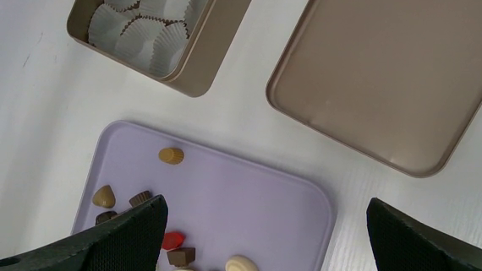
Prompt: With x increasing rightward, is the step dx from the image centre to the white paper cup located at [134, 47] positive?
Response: No

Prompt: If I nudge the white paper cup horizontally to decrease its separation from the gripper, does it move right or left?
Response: Right

